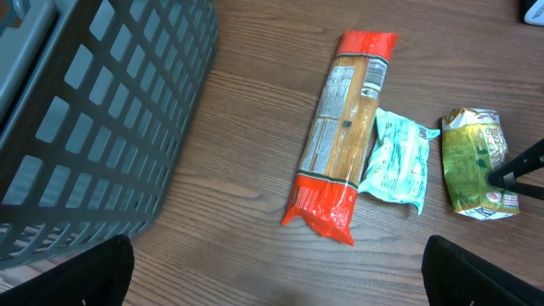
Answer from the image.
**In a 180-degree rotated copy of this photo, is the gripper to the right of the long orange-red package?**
yes

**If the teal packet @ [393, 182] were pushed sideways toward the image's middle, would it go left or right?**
left

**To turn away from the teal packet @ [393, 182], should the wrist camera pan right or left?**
left

